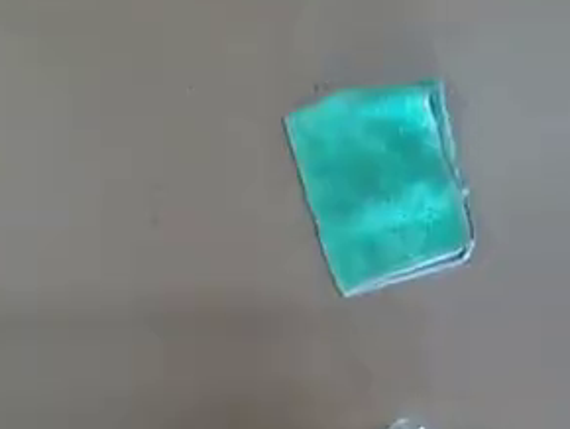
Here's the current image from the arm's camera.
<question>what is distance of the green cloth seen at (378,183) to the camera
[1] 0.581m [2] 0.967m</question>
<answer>[1]</answer>
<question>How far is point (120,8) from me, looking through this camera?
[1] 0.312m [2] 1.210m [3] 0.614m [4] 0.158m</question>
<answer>[3]</answer>
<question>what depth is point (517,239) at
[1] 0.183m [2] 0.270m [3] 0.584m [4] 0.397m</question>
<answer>[3]</answer>
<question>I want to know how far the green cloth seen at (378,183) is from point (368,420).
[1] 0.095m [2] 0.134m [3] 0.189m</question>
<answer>[3]</answer>
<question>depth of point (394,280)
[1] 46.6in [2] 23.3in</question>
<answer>[2]</answer>
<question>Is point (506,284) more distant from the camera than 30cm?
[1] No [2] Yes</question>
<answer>[2]</answer>
